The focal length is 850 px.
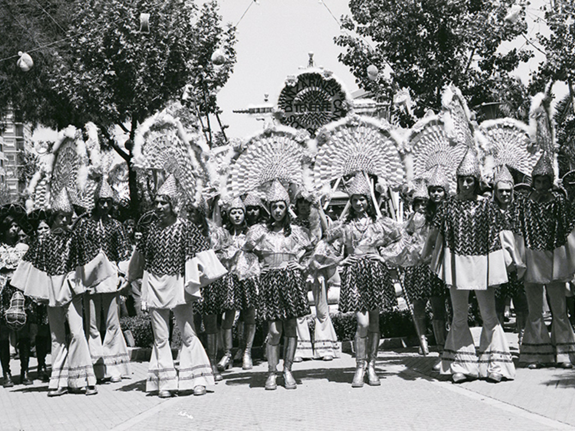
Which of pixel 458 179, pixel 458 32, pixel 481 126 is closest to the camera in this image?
pixel 458 179

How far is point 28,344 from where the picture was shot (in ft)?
33.5

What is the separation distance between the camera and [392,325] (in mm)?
12071

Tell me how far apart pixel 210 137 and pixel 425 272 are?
1355cm

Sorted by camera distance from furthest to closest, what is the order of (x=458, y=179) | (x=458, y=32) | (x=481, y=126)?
(x=458, y=32) → (x=481, y=126) → (x=458, y=179)

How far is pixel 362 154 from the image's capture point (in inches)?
361

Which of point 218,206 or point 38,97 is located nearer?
point 218,206

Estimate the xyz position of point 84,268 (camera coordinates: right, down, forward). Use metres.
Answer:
(-2.27, 0.59, 9.50)

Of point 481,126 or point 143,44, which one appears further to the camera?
point 143,44

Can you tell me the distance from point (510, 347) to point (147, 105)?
43.1ft

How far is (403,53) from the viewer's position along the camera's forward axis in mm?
21564

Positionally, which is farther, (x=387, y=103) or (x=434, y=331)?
(x=387, y=103)

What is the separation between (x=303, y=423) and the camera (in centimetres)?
687

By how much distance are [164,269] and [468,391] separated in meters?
3.26

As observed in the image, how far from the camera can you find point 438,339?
9857 mm

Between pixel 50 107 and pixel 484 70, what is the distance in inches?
475

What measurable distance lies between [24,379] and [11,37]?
1596 cm

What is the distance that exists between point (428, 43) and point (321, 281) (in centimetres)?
1171

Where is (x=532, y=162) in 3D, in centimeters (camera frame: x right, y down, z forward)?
(290, -63, 1004)

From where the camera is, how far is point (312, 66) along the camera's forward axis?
1843cm

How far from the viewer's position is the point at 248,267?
9497mm

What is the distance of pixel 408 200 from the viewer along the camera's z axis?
11.3 metres

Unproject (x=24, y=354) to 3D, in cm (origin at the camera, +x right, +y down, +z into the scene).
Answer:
(-315, 167, 1021)
